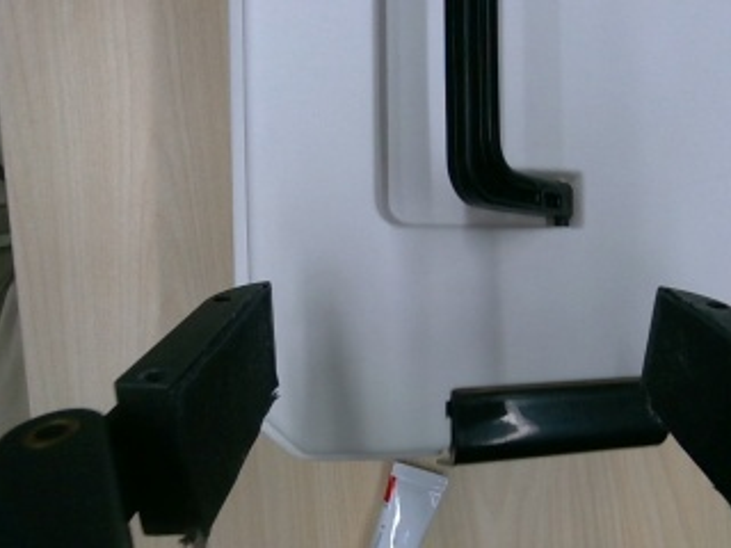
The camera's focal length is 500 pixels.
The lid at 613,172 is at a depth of 138 millimeters.
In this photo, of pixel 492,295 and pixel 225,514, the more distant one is pixel 225,514.
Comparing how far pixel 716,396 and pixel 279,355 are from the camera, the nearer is pixel 716,396.
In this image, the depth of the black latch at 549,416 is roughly 137 millimeters.
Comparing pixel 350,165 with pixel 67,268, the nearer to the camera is pixel 350,165.
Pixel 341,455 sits 133 millimeters from the camera.
